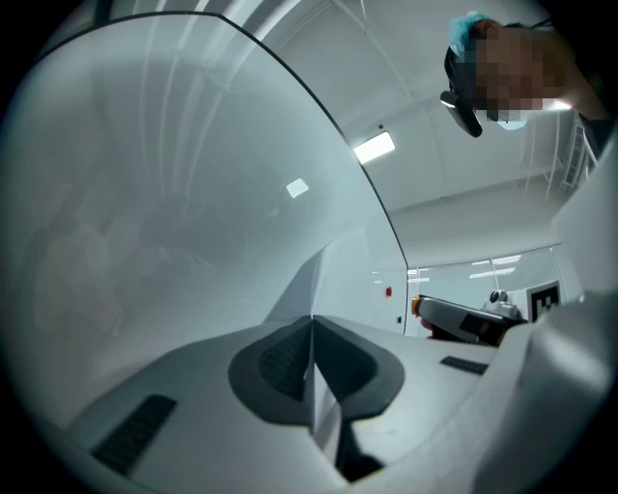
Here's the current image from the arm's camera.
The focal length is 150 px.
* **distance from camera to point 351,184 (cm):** 30
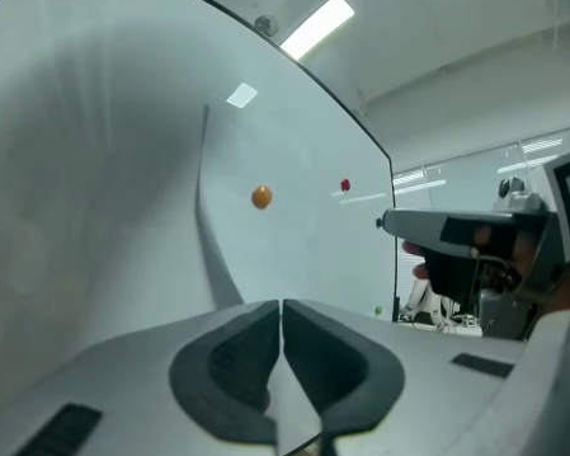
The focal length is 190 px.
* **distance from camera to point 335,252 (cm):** 39
